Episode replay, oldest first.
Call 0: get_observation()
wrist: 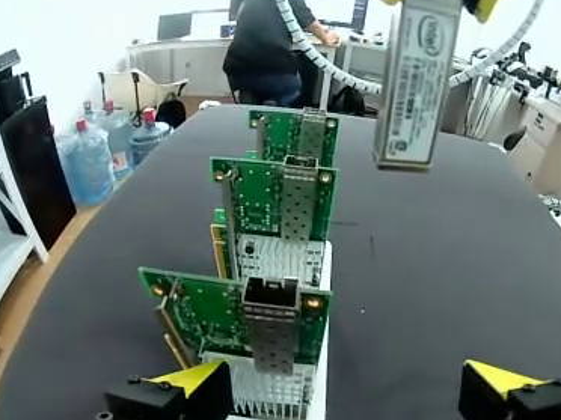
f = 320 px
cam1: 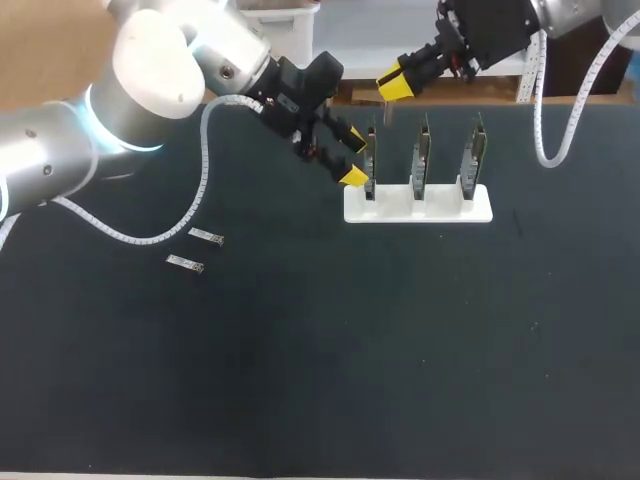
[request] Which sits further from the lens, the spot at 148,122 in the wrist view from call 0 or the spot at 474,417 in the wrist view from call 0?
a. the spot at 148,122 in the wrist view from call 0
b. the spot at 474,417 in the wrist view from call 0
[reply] a.
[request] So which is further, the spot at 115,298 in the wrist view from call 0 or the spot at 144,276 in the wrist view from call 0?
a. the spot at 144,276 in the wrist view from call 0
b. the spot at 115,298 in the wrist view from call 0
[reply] b.
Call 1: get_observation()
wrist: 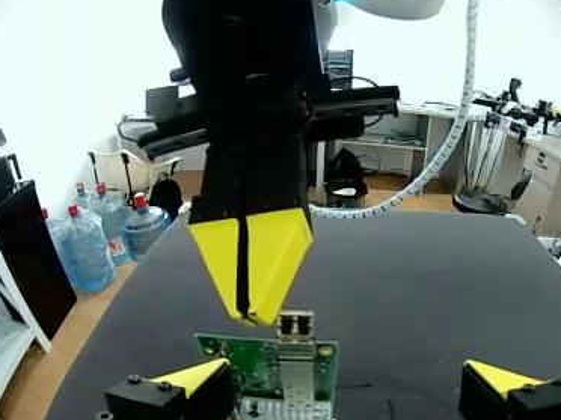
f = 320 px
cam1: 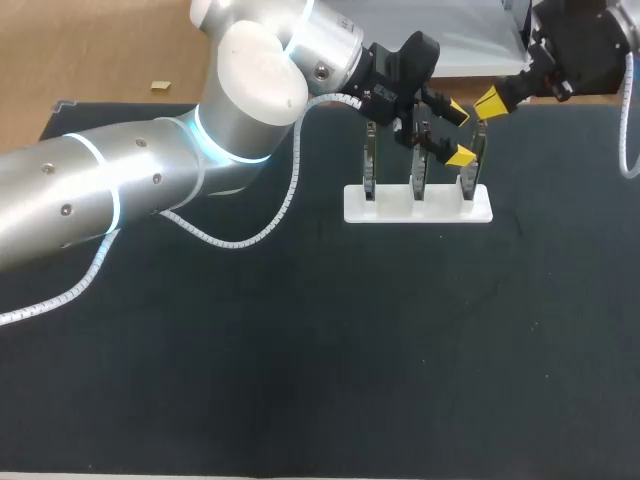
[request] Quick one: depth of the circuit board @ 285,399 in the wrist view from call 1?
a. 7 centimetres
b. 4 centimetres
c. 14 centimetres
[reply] c.
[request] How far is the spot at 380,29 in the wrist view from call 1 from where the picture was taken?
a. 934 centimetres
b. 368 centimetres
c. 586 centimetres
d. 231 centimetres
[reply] d.
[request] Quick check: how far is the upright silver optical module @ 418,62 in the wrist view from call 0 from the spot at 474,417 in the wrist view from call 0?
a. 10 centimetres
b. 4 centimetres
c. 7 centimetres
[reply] a.
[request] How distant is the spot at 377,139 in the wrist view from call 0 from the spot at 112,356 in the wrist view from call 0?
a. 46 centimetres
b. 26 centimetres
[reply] b.
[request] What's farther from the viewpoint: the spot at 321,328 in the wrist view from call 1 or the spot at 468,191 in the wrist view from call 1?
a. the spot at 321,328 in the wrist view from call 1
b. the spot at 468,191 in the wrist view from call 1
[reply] b.
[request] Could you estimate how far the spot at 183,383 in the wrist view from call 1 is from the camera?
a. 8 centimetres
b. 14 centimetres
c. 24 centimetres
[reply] a.
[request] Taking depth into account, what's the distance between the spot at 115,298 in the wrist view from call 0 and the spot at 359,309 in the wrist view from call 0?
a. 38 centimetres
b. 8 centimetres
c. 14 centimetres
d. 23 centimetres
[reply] d.
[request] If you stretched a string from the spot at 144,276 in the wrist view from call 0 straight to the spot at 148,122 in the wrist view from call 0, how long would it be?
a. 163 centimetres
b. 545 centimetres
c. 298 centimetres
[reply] a.
